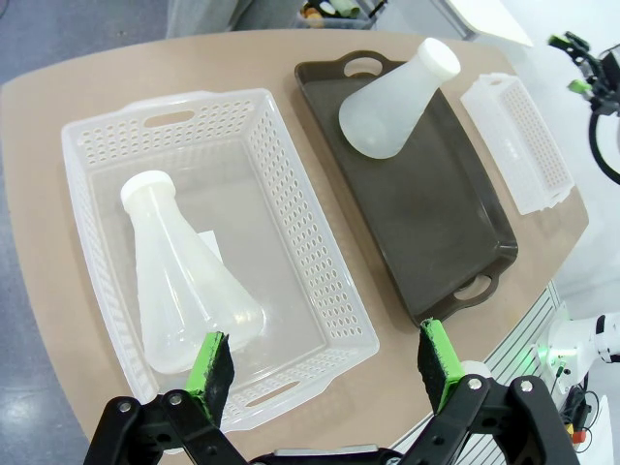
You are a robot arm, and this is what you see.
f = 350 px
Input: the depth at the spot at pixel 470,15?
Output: about 88.0 centimetres
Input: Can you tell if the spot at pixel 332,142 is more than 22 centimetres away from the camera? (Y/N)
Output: Y
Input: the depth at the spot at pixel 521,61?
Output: about 125.3 centimetres
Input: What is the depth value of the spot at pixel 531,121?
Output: about 67.3 centimetres
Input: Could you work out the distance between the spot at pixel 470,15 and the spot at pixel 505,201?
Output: about 71.6 centimetres
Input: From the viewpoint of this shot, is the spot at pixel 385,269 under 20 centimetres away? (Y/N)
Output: N
